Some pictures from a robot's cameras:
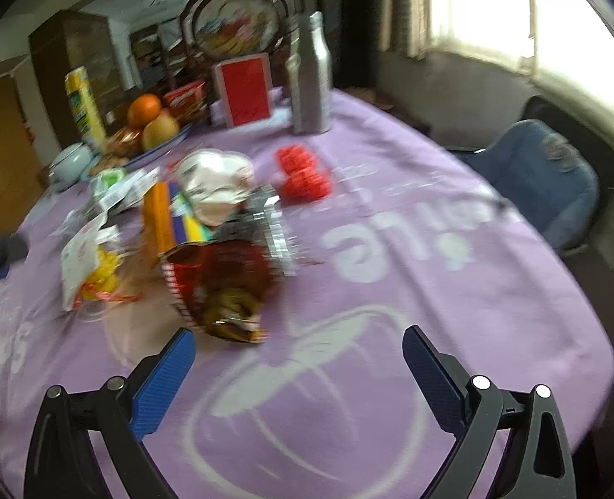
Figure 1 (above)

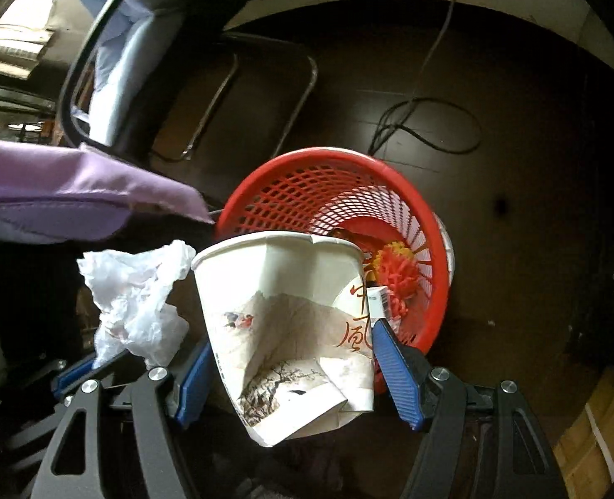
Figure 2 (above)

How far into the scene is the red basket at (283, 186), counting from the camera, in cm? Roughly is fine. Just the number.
24
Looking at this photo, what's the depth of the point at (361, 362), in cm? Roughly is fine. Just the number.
11
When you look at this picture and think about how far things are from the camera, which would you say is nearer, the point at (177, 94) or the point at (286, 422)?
point at (286, 422)
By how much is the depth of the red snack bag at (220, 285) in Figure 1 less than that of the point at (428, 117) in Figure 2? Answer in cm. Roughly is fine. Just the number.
37
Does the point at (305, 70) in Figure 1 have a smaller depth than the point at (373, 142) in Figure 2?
yep
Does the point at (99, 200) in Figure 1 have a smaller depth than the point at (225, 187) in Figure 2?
yep
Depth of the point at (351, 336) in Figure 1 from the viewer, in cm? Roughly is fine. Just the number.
16
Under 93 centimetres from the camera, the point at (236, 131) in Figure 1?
yep
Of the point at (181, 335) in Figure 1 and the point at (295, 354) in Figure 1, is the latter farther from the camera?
yep
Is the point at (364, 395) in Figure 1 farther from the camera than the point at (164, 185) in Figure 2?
nope
